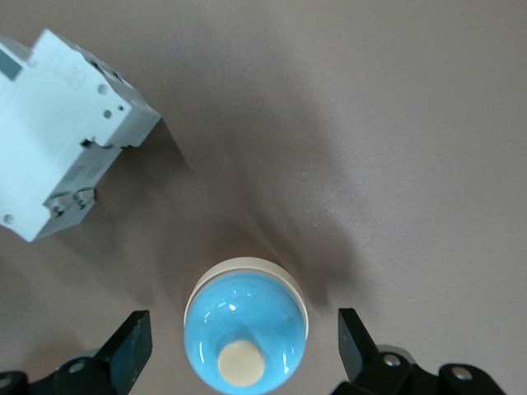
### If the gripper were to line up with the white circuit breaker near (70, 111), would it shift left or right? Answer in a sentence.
To bring the tool in line with the white circuit breaker near (70, 111), nudge it left.

